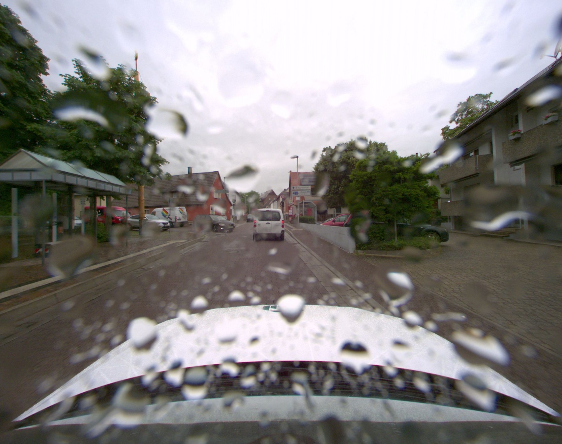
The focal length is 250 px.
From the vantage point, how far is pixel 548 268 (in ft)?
19.2

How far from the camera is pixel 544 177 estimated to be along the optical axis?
1268cm

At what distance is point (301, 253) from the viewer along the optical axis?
364 inches

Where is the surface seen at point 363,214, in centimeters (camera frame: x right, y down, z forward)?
(301, -28, 904)

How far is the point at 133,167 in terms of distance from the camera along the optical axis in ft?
37.6

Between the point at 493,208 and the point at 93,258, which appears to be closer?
the point at 93,258

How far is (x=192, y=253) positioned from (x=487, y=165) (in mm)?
18473

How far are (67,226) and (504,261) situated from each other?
48.4ft

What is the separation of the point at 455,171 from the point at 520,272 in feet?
53.4

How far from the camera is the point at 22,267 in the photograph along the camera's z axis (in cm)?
645

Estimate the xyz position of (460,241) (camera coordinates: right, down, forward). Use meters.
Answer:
(8.97, 0.94, 12.40)

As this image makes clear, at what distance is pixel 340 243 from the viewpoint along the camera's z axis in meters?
9.83

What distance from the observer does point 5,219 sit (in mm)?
21973

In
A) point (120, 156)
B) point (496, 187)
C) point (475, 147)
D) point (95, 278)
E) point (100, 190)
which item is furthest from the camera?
point (475, 147)

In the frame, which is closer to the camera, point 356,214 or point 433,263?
point 433,263

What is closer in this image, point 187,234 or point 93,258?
point 93,258

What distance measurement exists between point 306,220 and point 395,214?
1403 centimetres

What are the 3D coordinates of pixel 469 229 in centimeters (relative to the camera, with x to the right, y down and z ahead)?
(1565, 63, 2056)

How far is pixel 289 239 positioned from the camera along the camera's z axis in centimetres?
1383

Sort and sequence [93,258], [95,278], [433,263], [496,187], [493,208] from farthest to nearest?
[493,208] → [496,187] → [93,258] → [433,263] → [95,278]

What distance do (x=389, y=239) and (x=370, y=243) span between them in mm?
1008

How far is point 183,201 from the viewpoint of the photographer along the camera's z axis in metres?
34.9

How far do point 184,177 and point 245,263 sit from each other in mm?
35149
